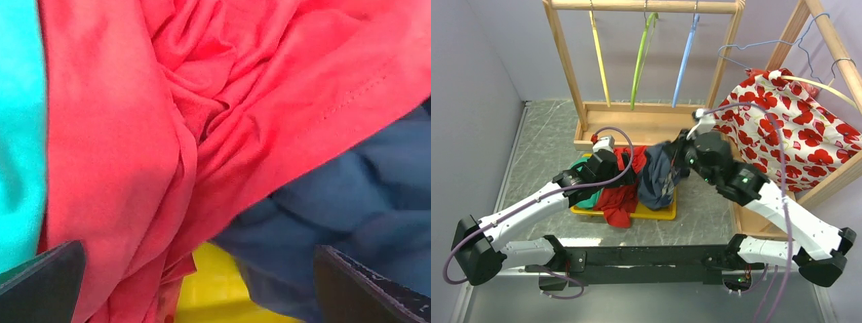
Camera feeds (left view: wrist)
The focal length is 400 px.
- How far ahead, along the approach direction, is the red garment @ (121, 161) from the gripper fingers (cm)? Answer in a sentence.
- To be level with the red garment @ (121, 161), the gripper must still advance 2.6 cm.
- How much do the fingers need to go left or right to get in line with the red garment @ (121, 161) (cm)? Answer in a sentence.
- The left/right displacement of the red garment @ (121, 161) relative to the tool tip is 2.9 cm to the left.
